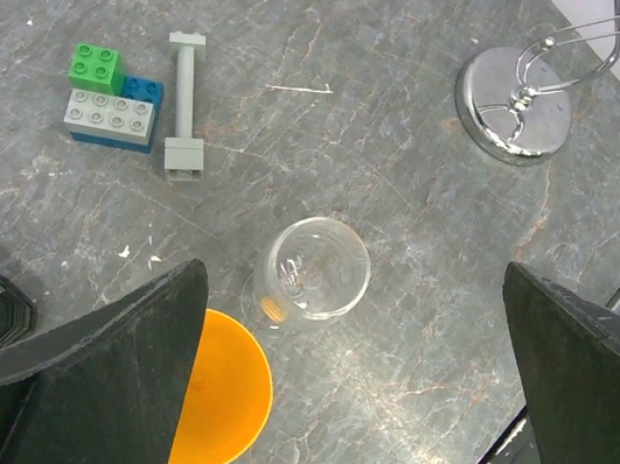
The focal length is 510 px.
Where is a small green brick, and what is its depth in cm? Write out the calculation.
Location: (96, 74)
Opposite edges: (92, 91), (103, 47)
Size in pixels = sqrt((103 - 92)^2 + (91 - 47)^2) = 45 px
Real size ≈ 3.7 cm
Distance from the camera = focal length * real size / size in pixels = 510 * 3.7 / 45 = 41.9 cm
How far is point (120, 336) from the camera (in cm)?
9.4
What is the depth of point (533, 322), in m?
0.123
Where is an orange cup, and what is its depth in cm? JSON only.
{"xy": [227, 412], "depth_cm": 36.2}
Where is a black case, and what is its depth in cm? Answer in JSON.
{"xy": [11, 324], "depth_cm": 34.6}
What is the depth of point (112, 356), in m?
0.091
